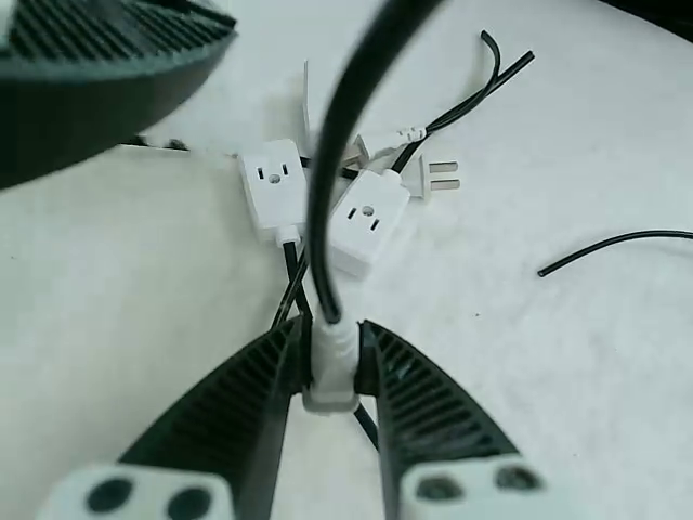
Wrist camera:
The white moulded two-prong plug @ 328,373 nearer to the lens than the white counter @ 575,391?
yes
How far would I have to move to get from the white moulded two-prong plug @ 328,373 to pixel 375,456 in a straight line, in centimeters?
They're about 9.3 cm apart.
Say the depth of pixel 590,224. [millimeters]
It's 260 mm away.
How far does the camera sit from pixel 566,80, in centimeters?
31.4 cm.
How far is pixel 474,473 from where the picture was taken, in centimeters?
Its depth is about 7.6 cm.
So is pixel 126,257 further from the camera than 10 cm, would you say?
yes
